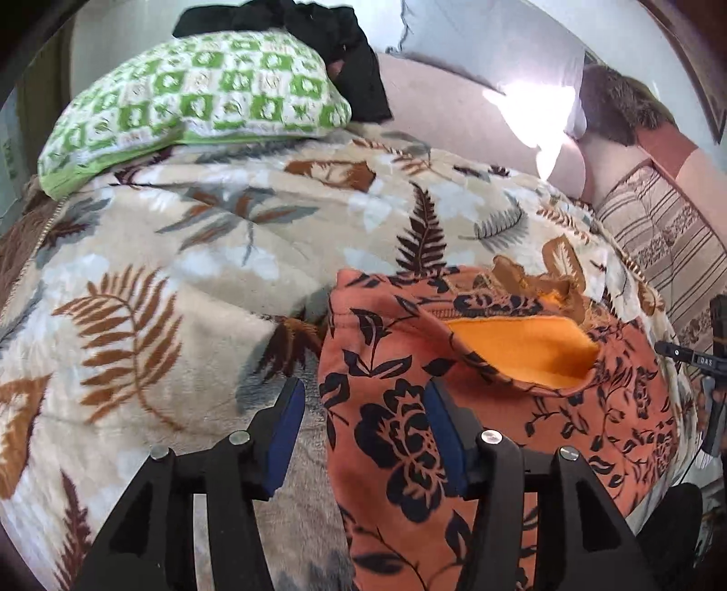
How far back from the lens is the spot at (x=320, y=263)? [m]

0.241m.

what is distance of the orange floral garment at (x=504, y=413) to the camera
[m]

0.166m.

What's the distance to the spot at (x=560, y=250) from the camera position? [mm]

400mm.

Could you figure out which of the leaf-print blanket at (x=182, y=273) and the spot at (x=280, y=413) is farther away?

The leaf-print blanket at (x=182, y=273).

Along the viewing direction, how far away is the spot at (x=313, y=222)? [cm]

27.4cm.

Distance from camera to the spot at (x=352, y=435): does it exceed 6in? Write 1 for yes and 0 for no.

0

